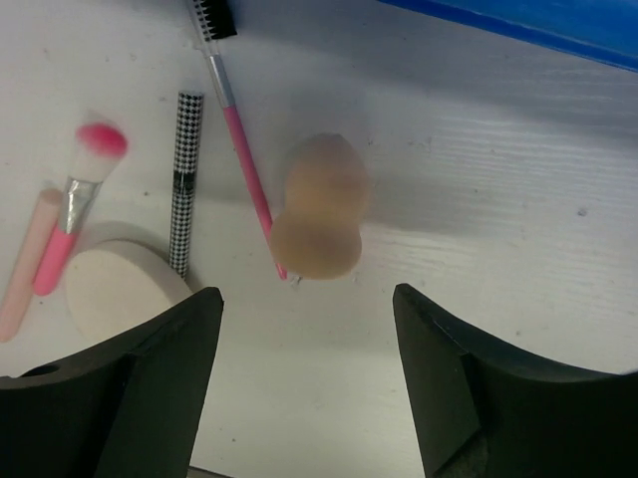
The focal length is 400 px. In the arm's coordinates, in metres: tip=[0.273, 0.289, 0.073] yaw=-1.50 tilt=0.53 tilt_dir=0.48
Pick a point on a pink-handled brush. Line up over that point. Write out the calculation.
Pink-handled brush: pixel (211, 15)
Where the gripper would land: (315, 277)
Gap right in the picture ≈ -0.043 m
Gap up in the picture ≈ 0.098 m
Picture right, in the arm's axes = (cos(yaw), sin(yaw)) = (cos(-1.50), sin(-1.50)) = (0.071, -0.997)
Picture up, in the arm's axes = (-sin(yaw), cos(yaw)) = (0.997, 0.071)
Move = gap right × picture right + gap up × picture up = -0.043 × (0.071, -0.997) + 0.098 × (0.997, 0.071) = (0.095, 0.050) m
New position = tip + move = (0.273, 0.289) + (0.095, 0.050) = (0.368, 0.339) m
Length of the move = √(0.095² + 0.050²) = 0.107 m
Lined up before moving (within 0.02 m)? 0.107 ≥ 0.02, so no
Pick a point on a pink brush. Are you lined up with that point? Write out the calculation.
Pink brush: pixel (103, 144)
Where the gripper would land: (315, 277)
Gap right in the picture ≈ -0.107 m
Gap up in the picture ≈ 0.049 m
Picture right, in the arm's axes = (cos(yaw), sin(yaw)) = (cos(-1.50), sin(-1.50)) = (0.071, -0.997)
Picture up, in the arm's axes = (-sin(yaw), cos(yaw)) = (0.997, 0.071)
Move = gap right × picture right + gap up × picture up = -0.107 × (0.071, -0.997) + 0.049 × (0.997, 0.071) = (0.041, 0.110) m
New position = tip + move = (0.273, 0.289) + (0.041, 0.110) = (0.314, 0.399) m
Length of the move = √(0.041² + 0.110²) = 0.117 m
Lined up (within 0.02 m)? 0.117 ≥ 0.02, so no
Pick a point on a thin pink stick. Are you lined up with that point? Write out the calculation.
Thin pink stick: pixel (233, 121)
Where the gripper would land: (315, 277)
Gap right in the picture ≈ -0.040 m
Gap up in the picture ≈ 0.058 m
Picture right, in the arm's axes = (cos(yaw), sin(yaw)) = (cos(-1.50), sin(-1.50)) = (0.071, -0.997)
Picture up, in the arm's axes = (-sin(yaw), cos(yaw)) = (0.997, 0.071)
Move = gap right × picture right + gap up × picture up = -0.040 × (0.071, -0.997) + 0.058 × (0.997, 0.071) = (0.055, 0.044) m
New position = tip + move = (0.273, 0.289) + (0.055, 0.044) = (0.328, 0.333) m
Length of the move = √(0.055² + 0.044²) = 0.070 m
Lined up (within 0.02 m)? 0.070 ≥ 0.02, so no
